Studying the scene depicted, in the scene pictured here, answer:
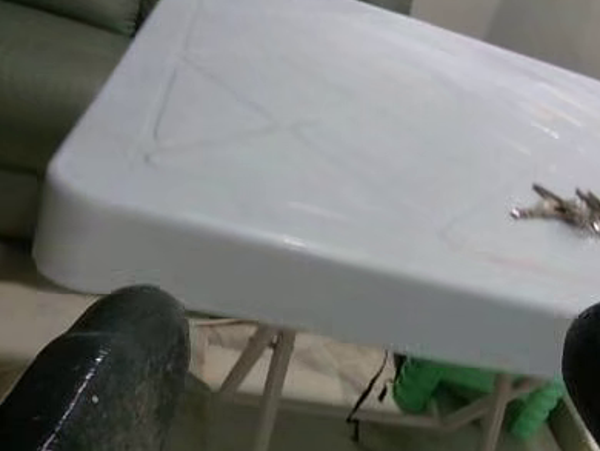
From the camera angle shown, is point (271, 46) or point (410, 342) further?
point (271, 46)

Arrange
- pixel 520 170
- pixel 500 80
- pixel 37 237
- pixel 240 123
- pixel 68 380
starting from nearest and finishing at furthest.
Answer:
pixel 68 380 < pixel 37 237 < pixel 240 123 < pixel 520 170 < pixel 500 80

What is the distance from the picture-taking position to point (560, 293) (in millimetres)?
278

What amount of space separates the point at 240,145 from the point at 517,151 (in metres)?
0.25

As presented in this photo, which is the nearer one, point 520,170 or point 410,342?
point 410,342

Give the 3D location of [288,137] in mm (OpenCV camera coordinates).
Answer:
(-5, -47, 344)

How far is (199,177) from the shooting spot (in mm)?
266

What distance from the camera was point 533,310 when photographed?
26.0cm

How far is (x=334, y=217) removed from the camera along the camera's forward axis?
27.4cm

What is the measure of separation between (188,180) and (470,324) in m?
0.13

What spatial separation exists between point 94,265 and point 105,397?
0.16 meters

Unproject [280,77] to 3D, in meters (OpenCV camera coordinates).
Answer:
(-0.012, -0.102, 0.447)

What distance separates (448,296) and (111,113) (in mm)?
171

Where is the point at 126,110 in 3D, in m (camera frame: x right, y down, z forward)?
(-0.080, -0.054, 0.303)

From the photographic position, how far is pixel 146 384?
8.0cm

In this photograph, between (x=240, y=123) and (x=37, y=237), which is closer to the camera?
(x=37, y=237)

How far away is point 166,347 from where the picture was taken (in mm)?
89

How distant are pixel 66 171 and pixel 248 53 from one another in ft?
0.89

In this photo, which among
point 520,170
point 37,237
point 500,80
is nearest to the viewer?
point 37,237

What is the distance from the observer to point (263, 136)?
335mm

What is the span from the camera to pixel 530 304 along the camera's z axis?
260 mm

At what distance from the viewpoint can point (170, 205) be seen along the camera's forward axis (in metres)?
0.24

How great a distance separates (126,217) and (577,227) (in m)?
0.27
